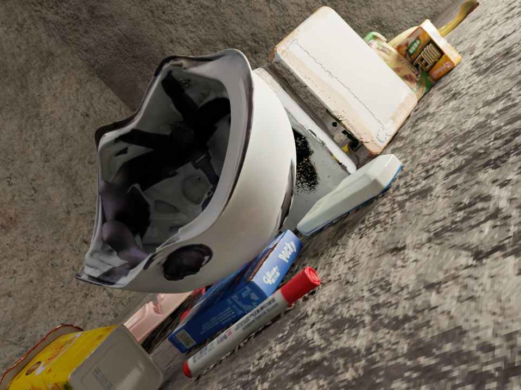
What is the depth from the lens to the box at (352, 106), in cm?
60.7
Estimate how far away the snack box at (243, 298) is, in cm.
50.5
